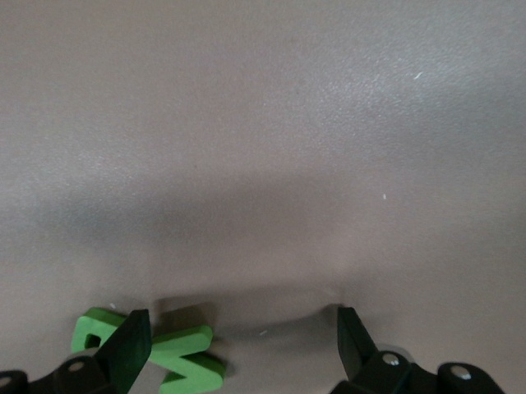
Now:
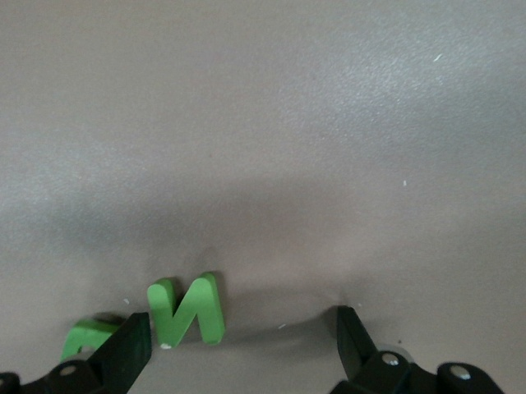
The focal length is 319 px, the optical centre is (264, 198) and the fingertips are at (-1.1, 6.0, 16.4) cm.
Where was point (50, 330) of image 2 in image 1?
[58, 321]
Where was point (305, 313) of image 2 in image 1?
[303, 310]
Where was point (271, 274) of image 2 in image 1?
[269, 271]
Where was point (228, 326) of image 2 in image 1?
[228, 321]
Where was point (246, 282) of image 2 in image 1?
[245, 279]
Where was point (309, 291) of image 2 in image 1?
[307, 289]
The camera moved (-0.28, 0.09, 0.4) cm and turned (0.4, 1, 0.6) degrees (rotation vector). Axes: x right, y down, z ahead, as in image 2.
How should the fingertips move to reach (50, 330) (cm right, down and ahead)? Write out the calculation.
Same point in image 1: (58, 321)
Lens distortion: small
Without the rotation = (58, 321) rotated by (-0.4, -1, -0.6) degrees = (51, 327)
Parallax in y = 327 − 330 = -3 px, too small to triangulate
Depth by eye ≈ 15.4 cm
Right of the camera ≈ -10.5 cm
Down from the camera ≈ 6.5 cm
From the fingertips = (right, down, depth) − fingertips = (-10.5, 6.5, 15.4) − (-1.1, 6.0, 16.4) = (-9.4, 0.5, -1.0) cm
Is that point where the fingertips would close? no
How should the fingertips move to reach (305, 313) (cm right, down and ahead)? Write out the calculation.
Same point in image 1: (303, 310)
Lens distortion: small
Without the rotation = (303, 310) rotated by (-0.4, -1, -0.6) degrees = (299, 312)
Parallax in x = 299 − 305 = -6 px, too small to triangulate
Depth by eye ≈ 14.6 cm
Right of the camera = (x − centre x) × depth ÷ focal length = (305 − 264) × 14.6 ÷ 319 = 1.9 cm
Down from the camera = (y − centre y) × depth ÷ focal length = (313 − 198) × 14.6 ÷ 319 = 5.3 cm
From the fingertips = (right, down, depth) − fingertips = (1.9, 5.3, 14.6) − (-1.1, 6.0, 16.4) = (3.0, -0.7, -1.8) cm
Is that point where the fingertips would close? maybe
